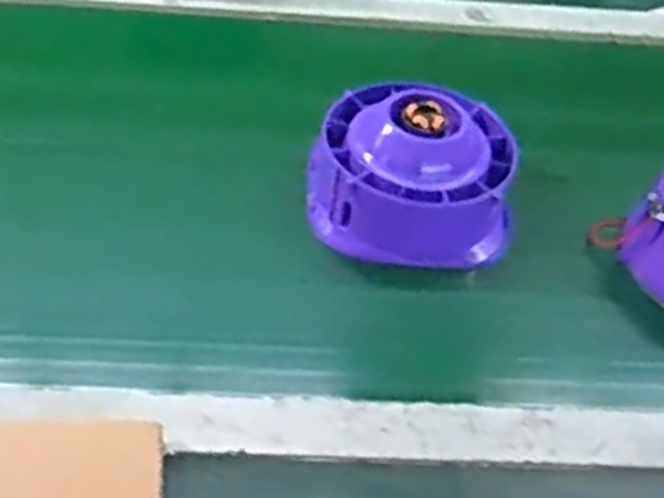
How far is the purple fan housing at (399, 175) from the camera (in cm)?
61.5
